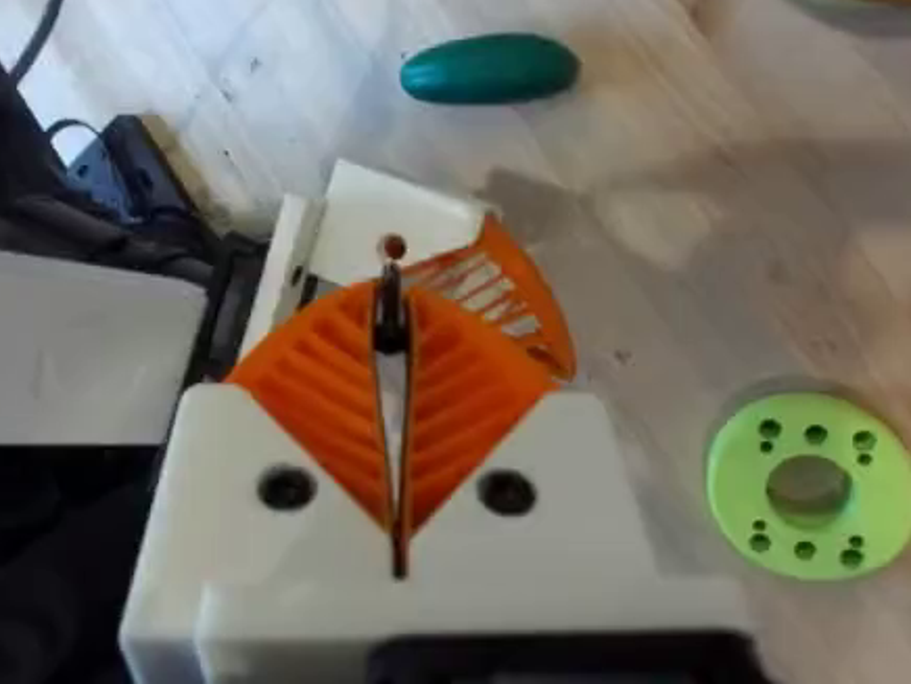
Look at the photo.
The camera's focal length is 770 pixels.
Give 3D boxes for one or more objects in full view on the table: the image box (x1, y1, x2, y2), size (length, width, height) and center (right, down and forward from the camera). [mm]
1. green oval object: [401, 33, 579, 105]; [85, 31, 31]; [18, -138, 390] mm

